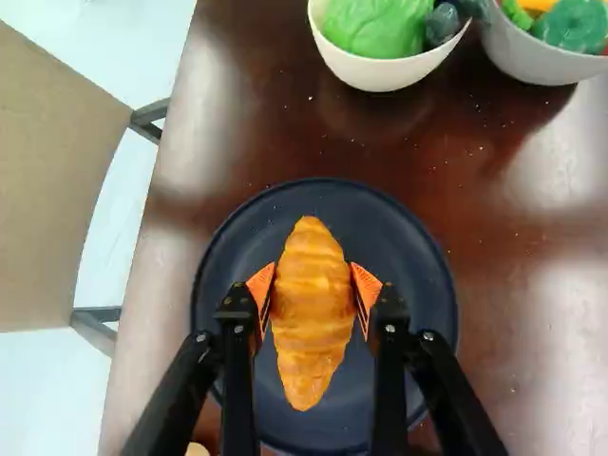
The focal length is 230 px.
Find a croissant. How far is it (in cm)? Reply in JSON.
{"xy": [310, 328], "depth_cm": 15.8}
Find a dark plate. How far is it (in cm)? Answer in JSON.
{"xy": [381, 221], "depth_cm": 23.4}
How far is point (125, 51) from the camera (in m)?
1.370
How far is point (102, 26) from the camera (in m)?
1.463
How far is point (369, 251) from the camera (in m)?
0.233
